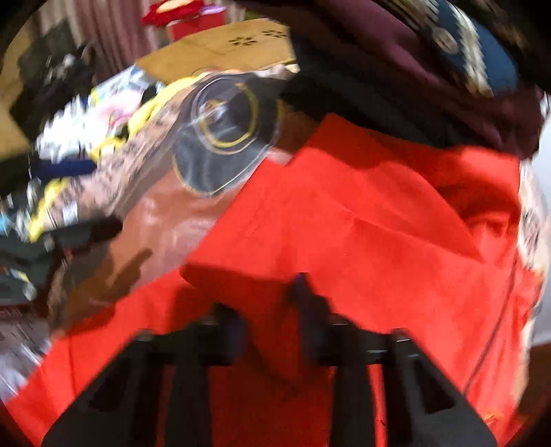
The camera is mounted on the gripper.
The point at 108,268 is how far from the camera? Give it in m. 0.14 metres
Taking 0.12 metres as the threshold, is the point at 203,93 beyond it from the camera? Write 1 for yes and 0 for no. 1
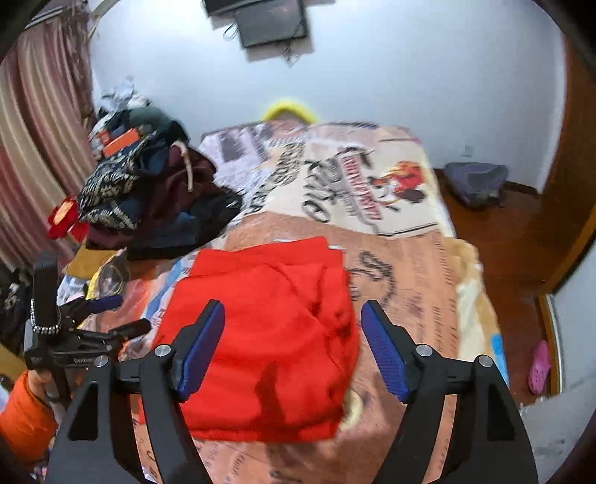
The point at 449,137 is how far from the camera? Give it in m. 1.11 metres
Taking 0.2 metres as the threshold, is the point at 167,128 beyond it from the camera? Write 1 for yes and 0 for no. 1
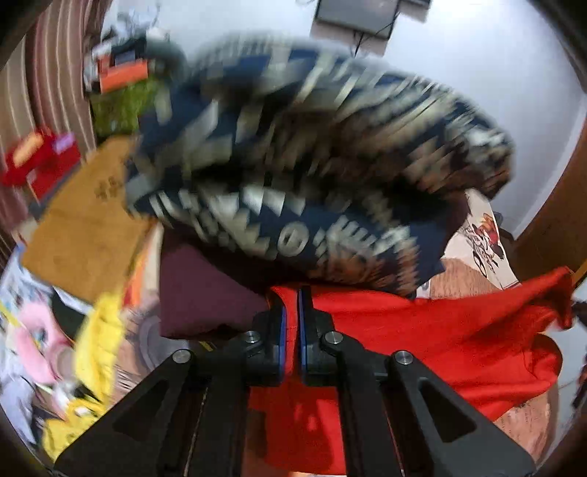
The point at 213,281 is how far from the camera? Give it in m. 0.10 metres
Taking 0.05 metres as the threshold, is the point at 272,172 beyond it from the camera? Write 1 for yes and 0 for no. 1
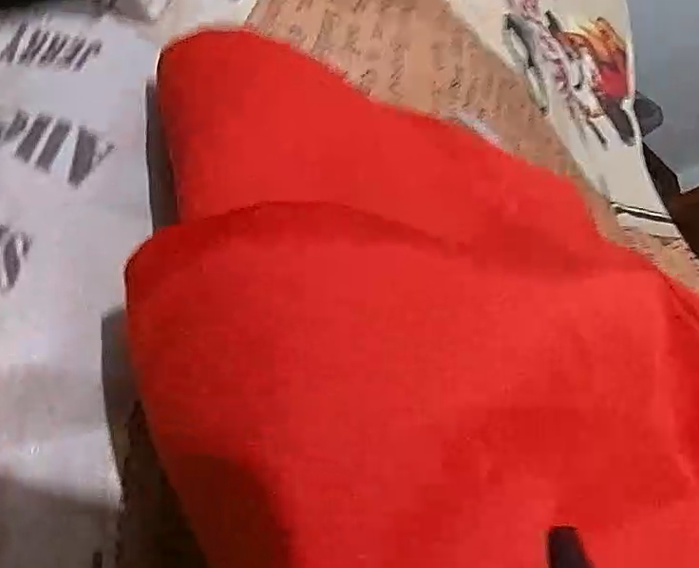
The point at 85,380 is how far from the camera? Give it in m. 0.12 metres
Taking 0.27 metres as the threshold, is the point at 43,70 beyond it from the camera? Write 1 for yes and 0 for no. 0
